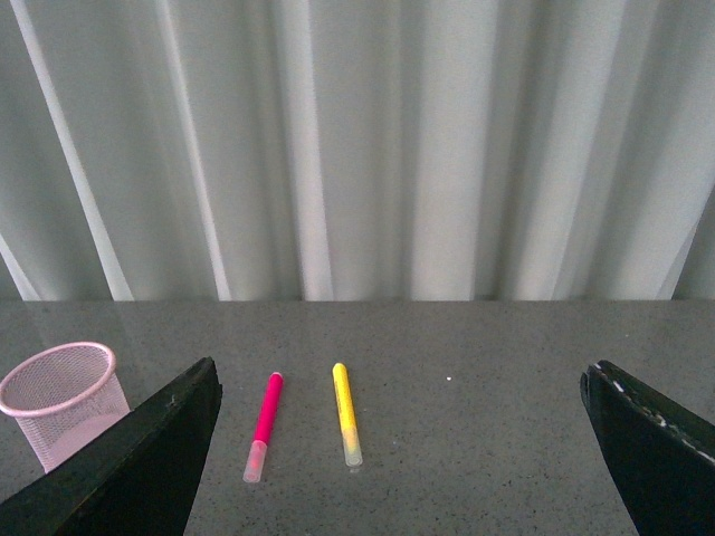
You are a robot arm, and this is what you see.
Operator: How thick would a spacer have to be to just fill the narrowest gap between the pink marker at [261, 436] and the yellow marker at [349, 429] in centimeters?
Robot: ~5.8 centimeters
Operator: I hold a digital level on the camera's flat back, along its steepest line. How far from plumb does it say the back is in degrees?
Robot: ~29°
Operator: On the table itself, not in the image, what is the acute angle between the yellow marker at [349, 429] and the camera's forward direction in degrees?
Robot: ~7°
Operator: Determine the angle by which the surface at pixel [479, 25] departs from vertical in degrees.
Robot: ~1°
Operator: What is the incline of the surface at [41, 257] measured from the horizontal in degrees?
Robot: ~86°
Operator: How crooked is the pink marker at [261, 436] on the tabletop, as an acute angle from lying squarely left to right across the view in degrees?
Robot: ~88°
